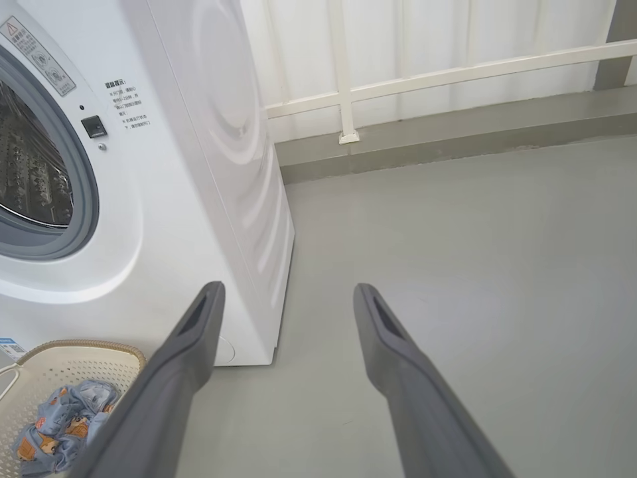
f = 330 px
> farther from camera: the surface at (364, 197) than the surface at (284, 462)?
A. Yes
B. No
A
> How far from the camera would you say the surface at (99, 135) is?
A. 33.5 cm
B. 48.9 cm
A
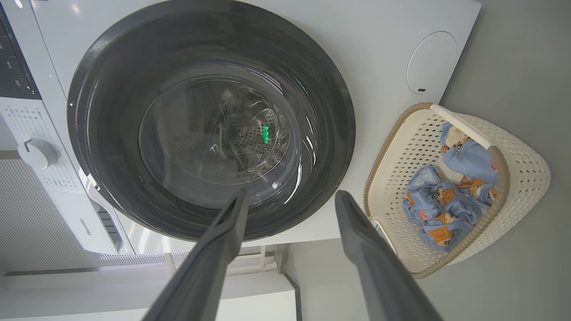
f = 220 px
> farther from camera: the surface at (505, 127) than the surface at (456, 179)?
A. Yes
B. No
B
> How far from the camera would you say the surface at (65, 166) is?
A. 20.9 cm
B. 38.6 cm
B
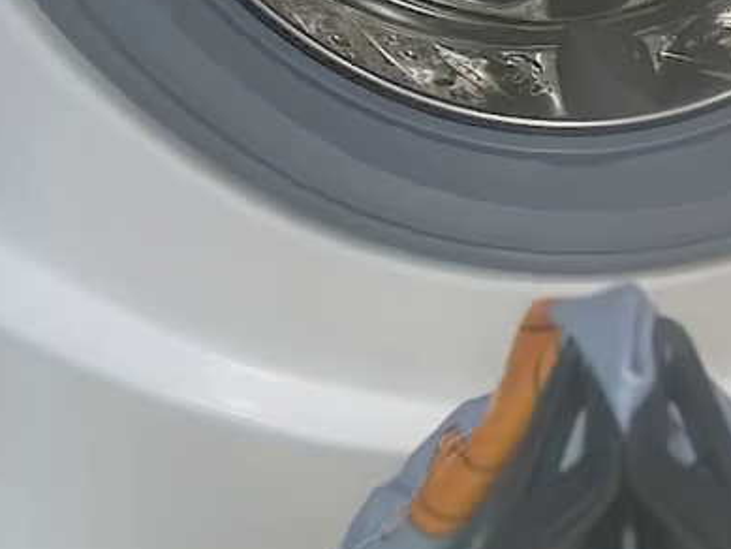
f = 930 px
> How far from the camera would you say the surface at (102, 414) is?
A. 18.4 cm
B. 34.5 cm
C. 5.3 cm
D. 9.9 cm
B
